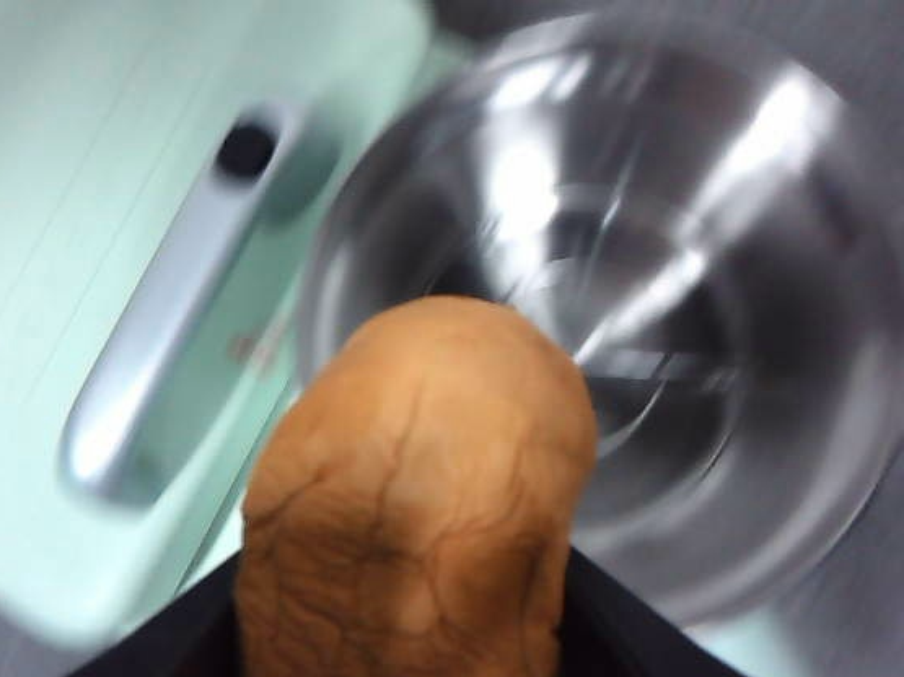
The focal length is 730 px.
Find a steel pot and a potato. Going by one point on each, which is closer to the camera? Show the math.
Steel pot: at (676, 326), depth ≈ 22.6 cm
Potato: at (416, 539), depth ≈ 8.8 cm
Compare the depths: 8.8 < 22.6
Closer: potato
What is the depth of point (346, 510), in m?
0.089
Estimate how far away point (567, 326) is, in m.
0.233
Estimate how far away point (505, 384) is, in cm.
9.2
